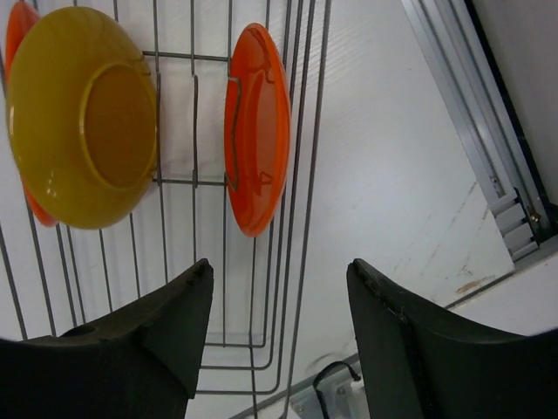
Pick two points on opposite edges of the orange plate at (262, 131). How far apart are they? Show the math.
Real span ≈ 13.5 cm
Opposite edges: (257, 24), (257, 236)
Apparent span = 236 − 24 = 212 px
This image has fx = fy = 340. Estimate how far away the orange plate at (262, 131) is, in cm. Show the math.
Distance = focal length × real span ÷ apparent span = 340 × 13.5 ÷ 212 = 21.7 cm
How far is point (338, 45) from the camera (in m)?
0.303
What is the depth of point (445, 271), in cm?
39.3
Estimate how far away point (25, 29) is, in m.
0.199
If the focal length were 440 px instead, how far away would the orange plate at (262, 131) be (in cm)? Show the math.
Distance = focal length × real span ÷ apparent span = 440 × 13.5 ÷ 212 = 28.0 cm
